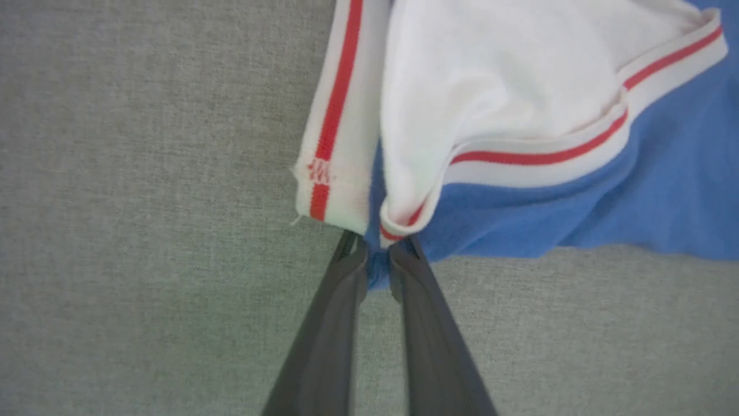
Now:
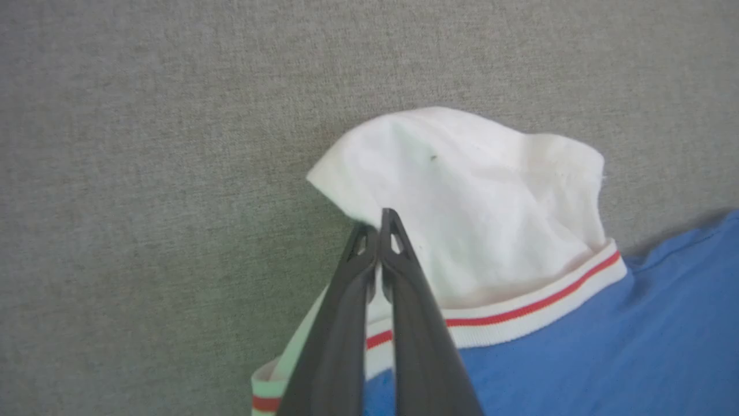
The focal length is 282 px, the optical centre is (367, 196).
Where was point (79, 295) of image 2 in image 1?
out of view
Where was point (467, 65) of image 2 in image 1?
out of view
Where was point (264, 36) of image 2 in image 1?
out of view
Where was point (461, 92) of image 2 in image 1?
out of view
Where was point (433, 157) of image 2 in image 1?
out of view
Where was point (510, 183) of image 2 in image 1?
out of view
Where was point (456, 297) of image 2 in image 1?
out of view
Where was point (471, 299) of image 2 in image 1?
out of view
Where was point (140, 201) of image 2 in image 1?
out of view
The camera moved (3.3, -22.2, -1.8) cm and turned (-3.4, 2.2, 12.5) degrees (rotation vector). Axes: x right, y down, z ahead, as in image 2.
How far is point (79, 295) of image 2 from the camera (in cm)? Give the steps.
In image 1: out of view, so can't triangulate
Depth ≈ 10.4 cm
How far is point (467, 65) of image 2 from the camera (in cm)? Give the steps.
In image 1: out of view, so can't triangulate
Depth ≈ 12.1 cm
